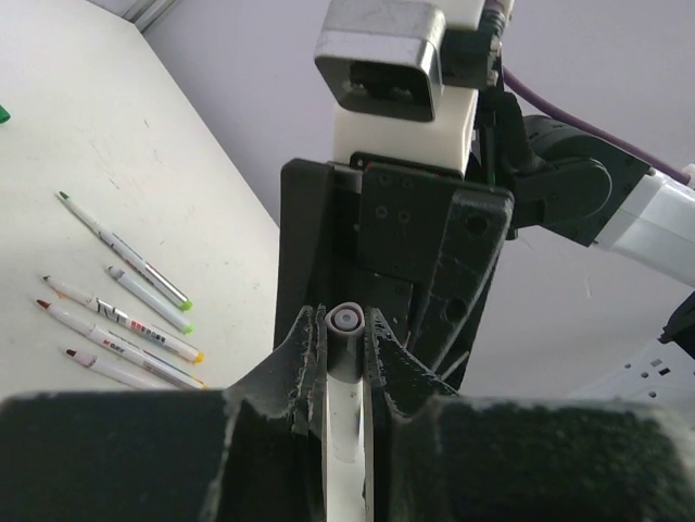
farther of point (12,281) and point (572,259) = point (572,259)
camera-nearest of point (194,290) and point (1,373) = point (1,373)
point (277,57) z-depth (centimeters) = 66.9
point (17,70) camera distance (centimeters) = 37.0
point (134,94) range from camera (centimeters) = 52.3
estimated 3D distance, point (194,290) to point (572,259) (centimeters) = 54.6
